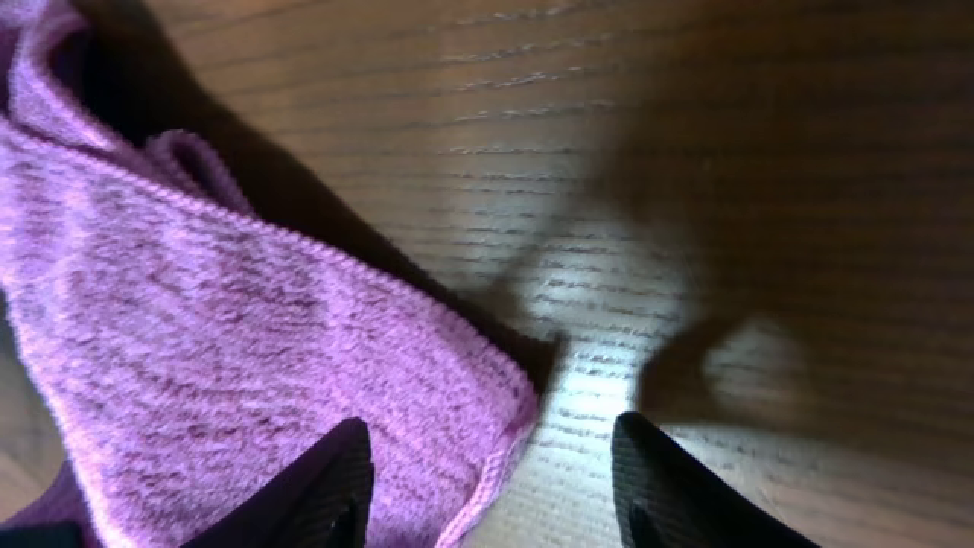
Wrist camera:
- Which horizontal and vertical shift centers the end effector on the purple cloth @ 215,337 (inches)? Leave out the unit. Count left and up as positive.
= 2.5, 0.3
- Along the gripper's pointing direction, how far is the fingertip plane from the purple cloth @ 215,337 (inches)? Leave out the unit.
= 1.1
